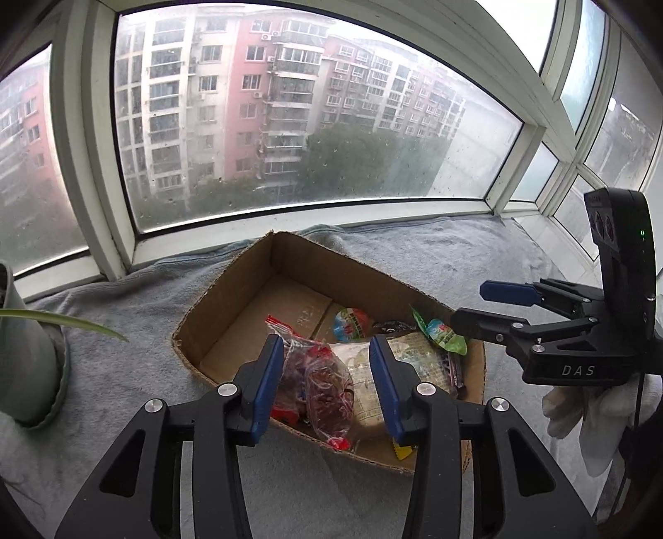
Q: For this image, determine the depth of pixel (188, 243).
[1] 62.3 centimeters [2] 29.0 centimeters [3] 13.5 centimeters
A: 2
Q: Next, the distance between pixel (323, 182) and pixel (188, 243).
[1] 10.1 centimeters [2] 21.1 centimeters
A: 2
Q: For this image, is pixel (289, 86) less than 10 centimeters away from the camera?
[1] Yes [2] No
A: 2
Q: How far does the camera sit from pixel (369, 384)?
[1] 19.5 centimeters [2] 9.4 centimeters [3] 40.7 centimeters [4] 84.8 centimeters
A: 1
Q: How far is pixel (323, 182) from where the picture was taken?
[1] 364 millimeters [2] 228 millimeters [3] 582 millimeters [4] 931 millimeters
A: 1
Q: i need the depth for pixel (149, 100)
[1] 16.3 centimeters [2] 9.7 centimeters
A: 1
